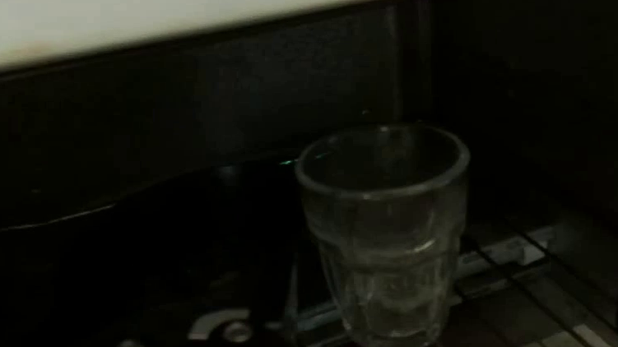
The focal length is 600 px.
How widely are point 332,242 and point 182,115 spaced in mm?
179

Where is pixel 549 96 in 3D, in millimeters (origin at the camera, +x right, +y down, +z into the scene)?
(100, -32, 248)

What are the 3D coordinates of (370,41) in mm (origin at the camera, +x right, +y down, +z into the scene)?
(35, -74, 344)

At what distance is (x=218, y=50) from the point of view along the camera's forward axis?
32.1 cm

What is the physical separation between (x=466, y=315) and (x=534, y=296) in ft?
0.107

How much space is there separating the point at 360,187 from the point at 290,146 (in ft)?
0.543

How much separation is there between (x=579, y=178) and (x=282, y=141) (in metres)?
0.168

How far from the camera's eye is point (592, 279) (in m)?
0.246

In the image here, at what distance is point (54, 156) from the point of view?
312 mm

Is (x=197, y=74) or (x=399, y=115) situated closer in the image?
(x=197, y=74)

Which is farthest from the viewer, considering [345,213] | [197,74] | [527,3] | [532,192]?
[197,74]

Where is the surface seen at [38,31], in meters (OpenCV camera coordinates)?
(-0.037, -0.019, 0.085)

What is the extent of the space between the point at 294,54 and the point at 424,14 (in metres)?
0.075

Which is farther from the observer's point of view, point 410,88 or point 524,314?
point 410,88

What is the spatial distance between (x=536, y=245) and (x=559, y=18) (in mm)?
96

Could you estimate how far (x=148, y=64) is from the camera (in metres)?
0.312

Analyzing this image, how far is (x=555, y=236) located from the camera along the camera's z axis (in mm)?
266

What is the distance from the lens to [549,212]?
0.871 feet

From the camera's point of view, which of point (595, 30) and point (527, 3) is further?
point (527, 3)

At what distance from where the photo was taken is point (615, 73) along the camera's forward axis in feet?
0.687

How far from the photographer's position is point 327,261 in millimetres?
179

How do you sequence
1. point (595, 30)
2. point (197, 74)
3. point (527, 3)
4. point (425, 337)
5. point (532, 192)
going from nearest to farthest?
1. point (425, 337)
2. point (595, 30)
3. point (527, 3)
4. point (532, 192)
5. point (197, 74)

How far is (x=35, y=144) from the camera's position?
0.307 m
